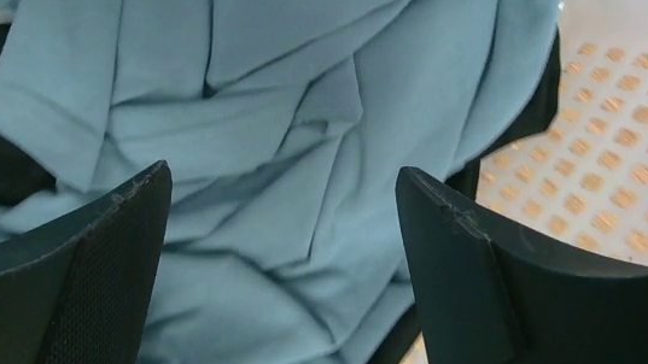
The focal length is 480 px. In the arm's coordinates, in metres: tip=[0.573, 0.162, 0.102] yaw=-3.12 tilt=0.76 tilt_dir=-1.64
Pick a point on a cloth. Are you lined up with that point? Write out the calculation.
Cloth: pixel (292, 12)
Going straight down, the gripper lands at: (281, 151)
Error right in the picture ~ 0.003 m
Error up in the picture ~ 0.052 m
Picture right, in the arm's axes = (cos(yaw), sin(yaw)) = (cos(-3.12), sin(-3.12)) = (-1.000, -0.022)
Picture up, in the arm's axes = (-sin(yaw), cos(yaw)) = (0.022, -1.000)
Move = error right * picture right + error up * picture up = 0.003 * (-1.000, -0.022) + 0.052 * (0.022, -1.000) = (-0.002, -0.052) m
New position = tip + move = (0.573, 0.162) + (-0.002, -0.052) = (0.571, 0.110) m
Length of the move = sqrt((-0.002)**2 + (-0.052)**2) = 0.052 m
Lined up (within 0.02 m)? 0.052 >= 0.02, so no
